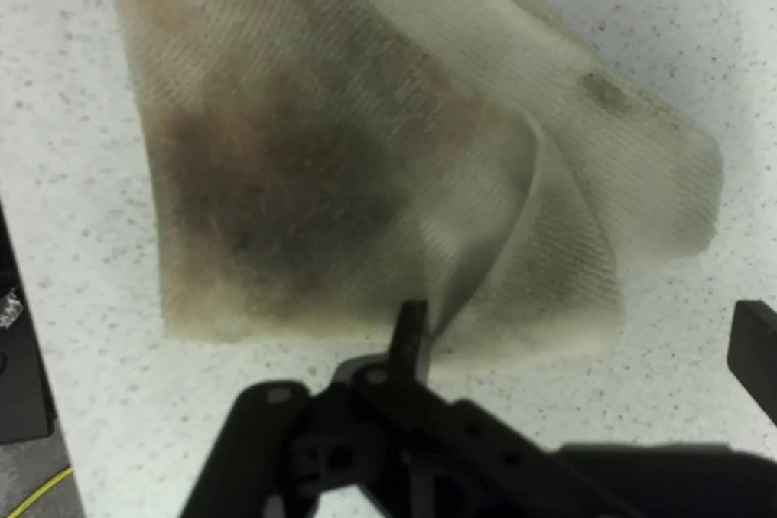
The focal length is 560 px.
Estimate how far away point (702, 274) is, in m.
0.205
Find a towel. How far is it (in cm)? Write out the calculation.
Pixel: (407, 152)
Edges: (150, 168), (720, 168)
Size in the image = 720 - 150 = 570 px
True size ≈ 16.8 cm
Distance = focal length * true size / size in the image = 560 * 16.8 / 570 = 16.5 cm
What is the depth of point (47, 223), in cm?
14.8
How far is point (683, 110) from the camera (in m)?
0.199
